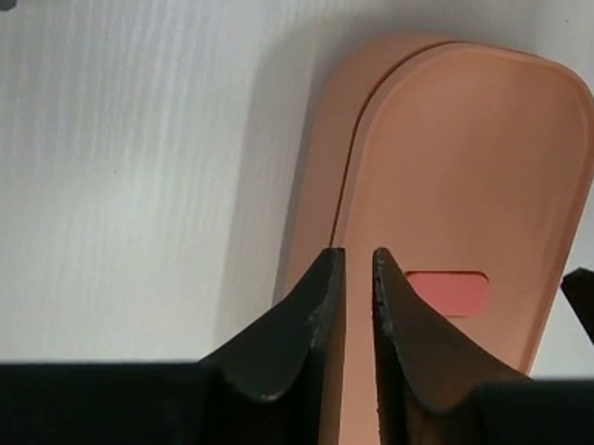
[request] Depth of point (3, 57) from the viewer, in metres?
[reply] Maybe 0.195 m.
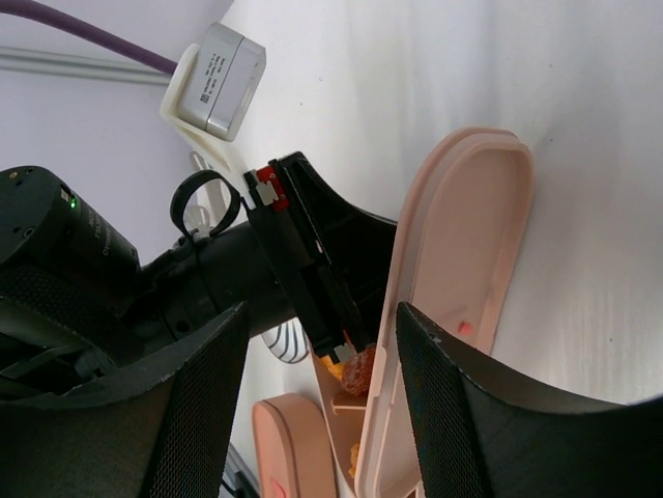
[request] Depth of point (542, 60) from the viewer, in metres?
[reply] Maybe 0.191 m.
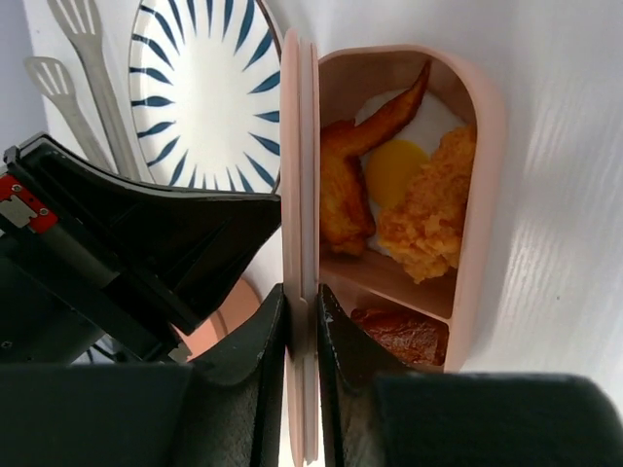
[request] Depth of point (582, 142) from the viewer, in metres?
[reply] Maybe 0.156 m.
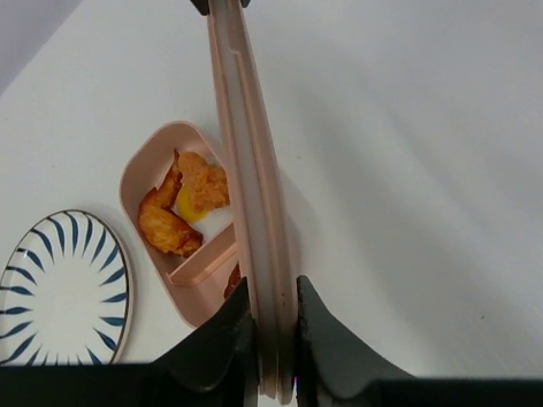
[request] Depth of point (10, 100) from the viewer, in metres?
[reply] Maybe 0.614 m.
